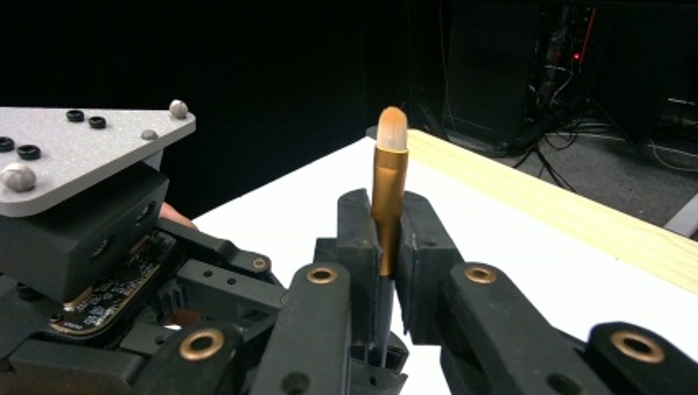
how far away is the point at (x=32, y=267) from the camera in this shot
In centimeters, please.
Roughly 9.7 cm from the viewpoint.

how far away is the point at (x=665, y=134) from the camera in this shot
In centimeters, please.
Roughly 163.3 cm from the viewpoint.

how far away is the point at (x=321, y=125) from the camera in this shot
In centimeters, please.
Roughly 147.3 cm from the viewpoint.

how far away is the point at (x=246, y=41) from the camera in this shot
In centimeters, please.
Roughly 112.1 cm from the viewpoint.

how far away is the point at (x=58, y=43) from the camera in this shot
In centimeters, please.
Roughly 81.2 cm from the viewpoint.

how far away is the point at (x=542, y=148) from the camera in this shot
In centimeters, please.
Roughly 168.7 cm from the viewpoint.

